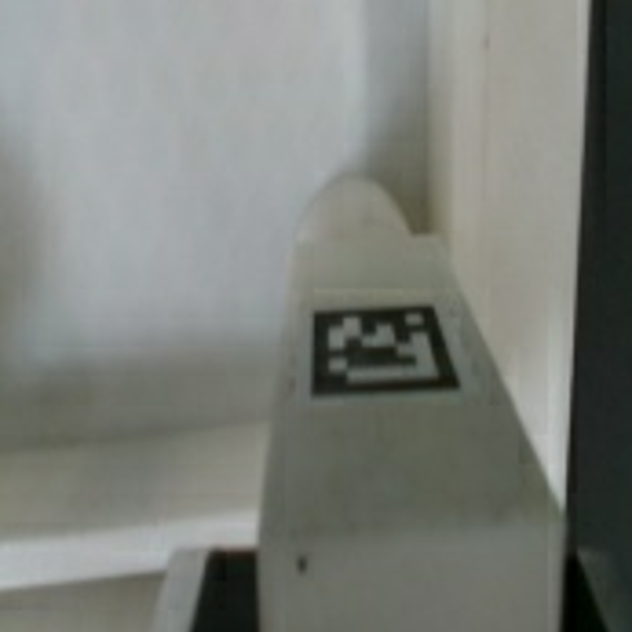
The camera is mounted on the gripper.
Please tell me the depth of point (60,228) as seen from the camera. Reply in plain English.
Around 14.4 cm.
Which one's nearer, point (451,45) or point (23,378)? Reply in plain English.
Looks like point (451,45).
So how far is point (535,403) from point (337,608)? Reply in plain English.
It's about 8.4 cm.
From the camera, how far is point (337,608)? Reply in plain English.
It's about 6.2 cm away.
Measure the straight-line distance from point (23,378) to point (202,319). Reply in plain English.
Best guess: 4.5 cm.
